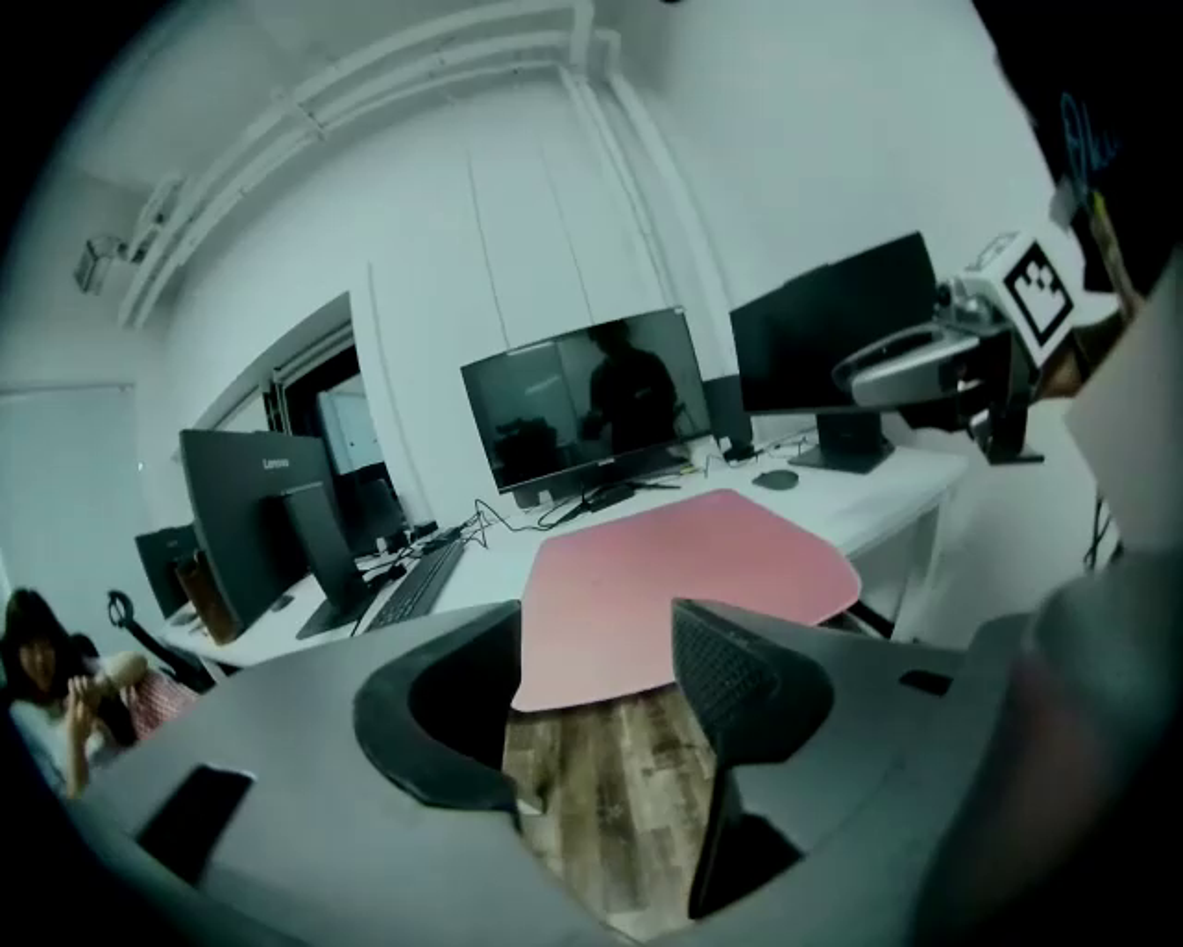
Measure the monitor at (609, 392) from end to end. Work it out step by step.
Physical size ~ 61.5 cm
Edges: (477, 428), (698, 369)
Apparent size = sqrt((698 - 477)**2 + (428 - 369)**2) = 229 px
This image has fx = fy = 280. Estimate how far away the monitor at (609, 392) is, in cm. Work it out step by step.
Depth = focal length * physical size / apparent size = 280 * 61.5 / 229 = 75.2 cm
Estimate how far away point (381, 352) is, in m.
0.837
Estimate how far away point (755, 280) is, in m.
0.840
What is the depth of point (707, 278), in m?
0.820
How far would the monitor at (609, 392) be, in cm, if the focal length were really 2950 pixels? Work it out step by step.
Depth = focal length * physical size / apparent size = 2950 * 61.5 / 229 = 792.2 cm
